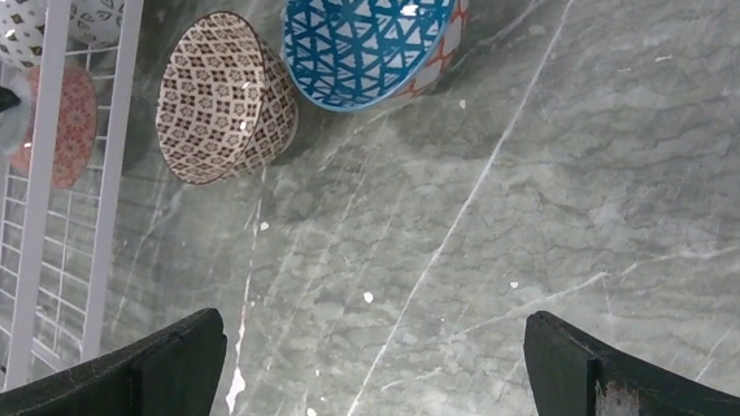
Measured sideways from the fingers, the position of the blue bowl near [366, 12] is 0.5 in left.
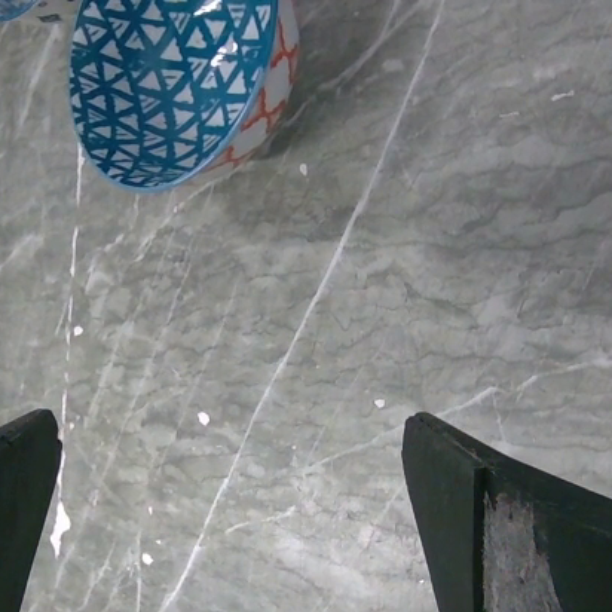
Measured sideways from the fingers, the position of the blue bowl near [167, 73] is 1.5 in left.
